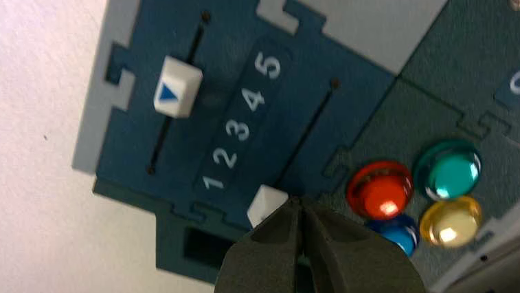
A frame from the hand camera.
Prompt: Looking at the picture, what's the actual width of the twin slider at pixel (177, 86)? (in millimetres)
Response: 15 millimetres.

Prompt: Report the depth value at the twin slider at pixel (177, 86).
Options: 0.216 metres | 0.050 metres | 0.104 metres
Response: 0.104 metres

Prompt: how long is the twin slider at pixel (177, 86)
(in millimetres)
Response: 21 millimetres.

